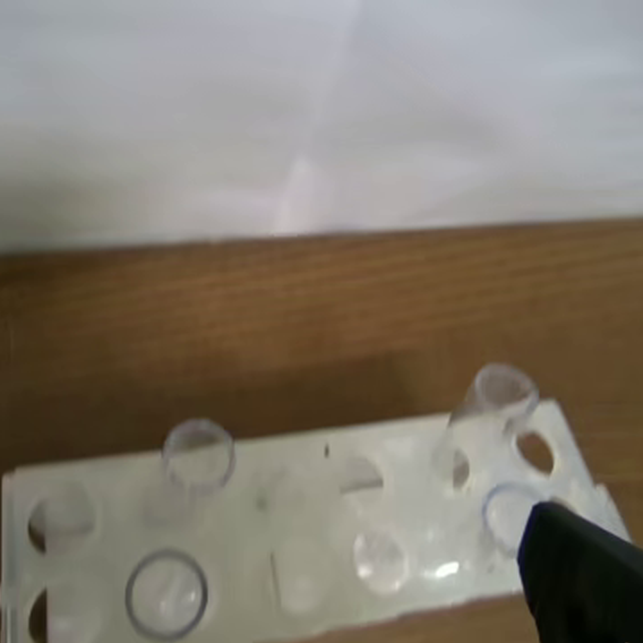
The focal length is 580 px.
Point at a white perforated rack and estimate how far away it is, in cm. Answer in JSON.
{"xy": [289, 520], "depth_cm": 16.8}
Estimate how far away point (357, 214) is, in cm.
32.6
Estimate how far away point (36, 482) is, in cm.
16.3
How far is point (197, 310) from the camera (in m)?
0.298
